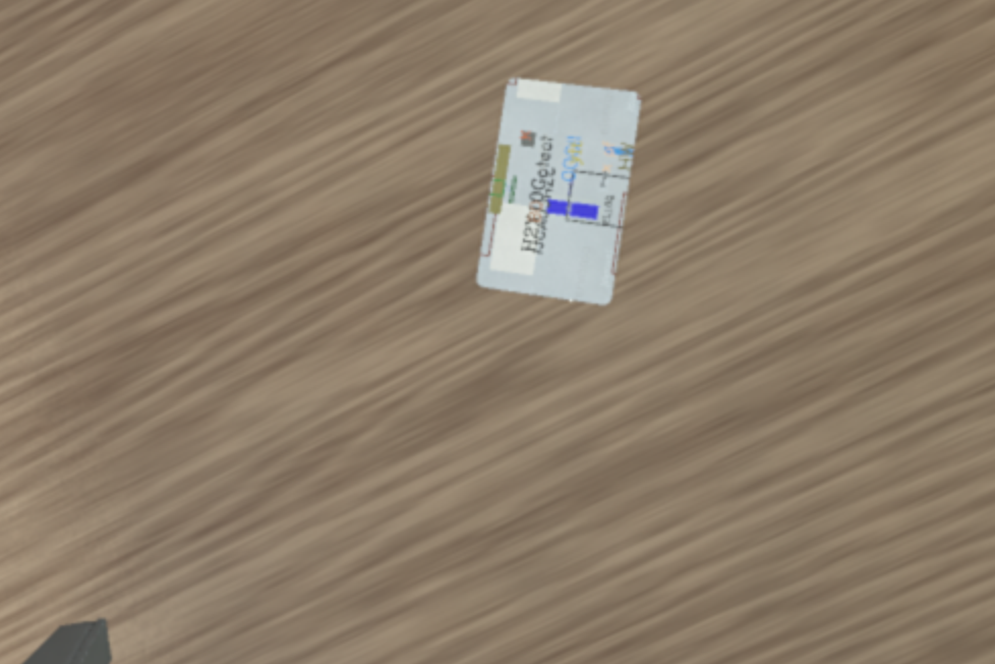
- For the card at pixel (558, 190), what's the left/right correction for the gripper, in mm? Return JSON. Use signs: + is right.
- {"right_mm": 32}
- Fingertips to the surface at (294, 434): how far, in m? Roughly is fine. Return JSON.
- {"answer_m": 0.29}
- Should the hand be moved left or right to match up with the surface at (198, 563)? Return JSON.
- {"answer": "left"}
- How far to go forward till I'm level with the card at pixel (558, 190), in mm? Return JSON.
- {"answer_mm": 284}
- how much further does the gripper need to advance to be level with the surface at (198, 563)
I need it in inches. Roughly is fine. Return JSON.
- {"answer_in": 10}
